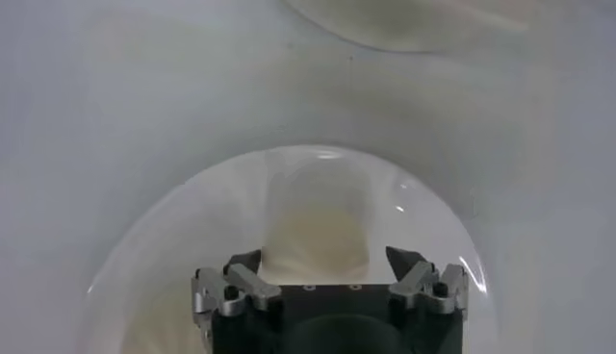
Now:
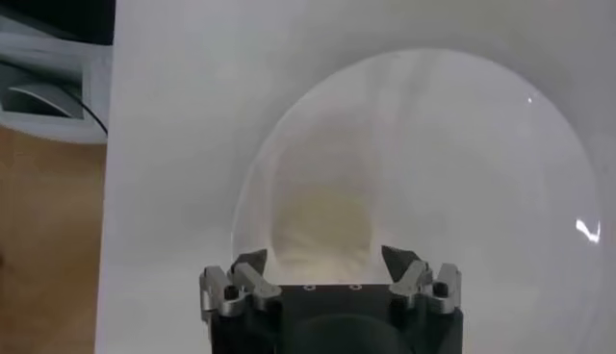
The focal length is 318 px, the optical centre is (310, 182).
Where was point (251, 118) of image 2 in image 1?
[114, 211]
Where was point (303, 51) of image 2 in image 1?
[178, 137]
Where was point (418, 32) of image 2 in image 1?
[309, 117]
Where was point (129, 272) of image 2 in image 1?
out of view
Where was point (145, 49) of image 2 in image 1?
out of view
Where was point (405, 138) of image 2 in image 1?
[291, 232]
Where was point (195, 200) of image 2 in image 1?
[40, 307]
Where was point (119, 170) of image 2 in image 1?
out of view
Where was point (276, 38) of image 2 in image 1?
[147, 123]
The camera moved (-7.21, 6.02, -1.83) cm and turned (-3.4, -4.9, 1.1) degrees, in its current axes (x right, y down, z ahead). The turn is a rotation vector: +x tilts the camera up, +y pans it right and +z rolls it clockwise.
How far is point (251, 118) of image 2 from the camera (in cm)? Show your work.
Match in image 1: (114, 211)
Lens distortion: small
Corrected for the turn = (114, 211) rotated by (3.4, 4.9, -1.1) degrees = (151, 194)
Shift in x = 151 - 251 = -100 px
Pixels from centre = 151 - 310 = -159 px
Depth = (focal length * move right - pixels from centre * move ahead) / shift = (318 * (-7.21) - (-159) * (-1.83)) / (-100) = (-2292.78 - 290.97) / (-100) = -2583.75 / (-100) = 25.8 cm
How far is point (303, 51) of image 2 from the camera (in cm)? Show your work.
Match in image 1: (178, 137)
Lens distortion: small
Corrected for the turn = (178, 137) rotated by (3.4, 4.9, -1.1) degrees = (207, 122)
Shift in x = 207 - 303 = -96 px
Pixels from centre = 207 - 310 = -103 px
Depth = (focal length * move right - pixels from centre * move ahead) / shift = (318 * (-7.21) - (-103) * (-1.83)) / (-96) = (-2292.78 - 188.49) / (-96) = -2481.27 / (-96) = 25.8 cm
